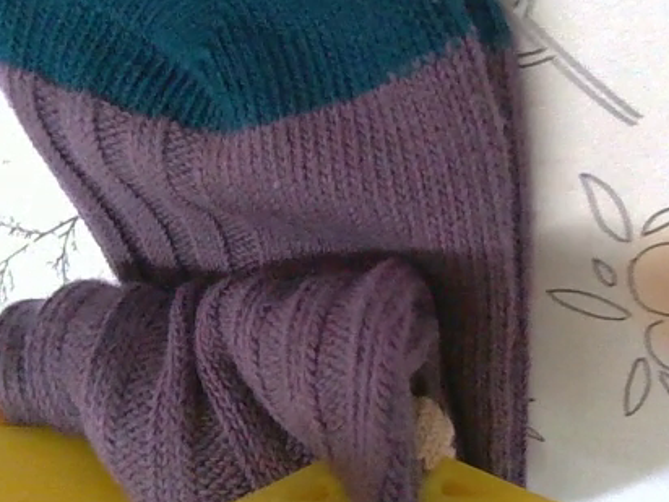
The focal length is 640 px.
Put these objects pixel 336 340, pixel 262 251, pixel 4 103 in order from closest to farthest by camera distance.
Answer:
pixel 336 340
pixel 262 251
pixel 4 103

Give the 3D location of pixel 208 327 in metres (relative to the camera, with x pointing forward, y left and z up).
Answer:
(0.096, 0.019, -0.011)

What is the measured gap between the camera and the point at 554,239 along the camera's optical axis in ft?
0.285

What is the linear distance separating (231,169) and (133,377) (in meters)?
0.035

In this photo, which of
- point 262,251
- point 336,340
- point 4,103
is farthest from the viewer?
point 4,103

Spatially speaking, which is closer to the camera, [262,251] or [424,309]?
[424,309]

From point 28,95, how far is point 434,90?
0.070 meters

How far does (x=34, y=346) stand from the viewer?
106mm

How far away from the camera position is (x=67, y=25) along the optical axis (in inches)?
3.88

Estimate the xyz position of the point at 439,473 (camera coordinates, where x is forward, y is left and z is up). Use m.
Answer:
(0.083, -0.014, -0.029)

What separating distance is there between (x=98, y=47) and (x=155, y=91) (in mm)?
11

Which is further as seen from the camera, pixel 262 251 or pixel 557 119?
pixel 262 251

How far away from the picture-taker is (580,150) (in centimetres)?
8.0

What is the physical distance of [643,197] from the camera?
7.8 cm

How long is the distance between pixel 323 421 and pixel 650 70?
57 mm

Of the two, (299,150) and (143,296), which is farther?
(143,296)

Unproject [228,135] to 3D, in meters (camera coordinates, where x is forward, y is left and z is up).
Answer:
(0.093, 0.015, 0.017)

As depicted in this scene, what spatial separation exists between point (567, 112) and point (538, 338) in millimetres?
34

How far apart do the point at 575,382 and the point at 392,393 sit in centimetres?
3.6

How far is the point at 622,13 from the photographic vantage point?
2.82 inches

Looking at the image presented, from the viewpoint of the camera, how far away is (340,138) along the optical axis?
8.5 cm

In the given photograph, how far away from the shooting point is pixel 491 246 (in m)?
0.084

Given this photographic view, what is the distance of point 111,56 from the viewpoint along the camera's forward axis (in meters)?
0.098
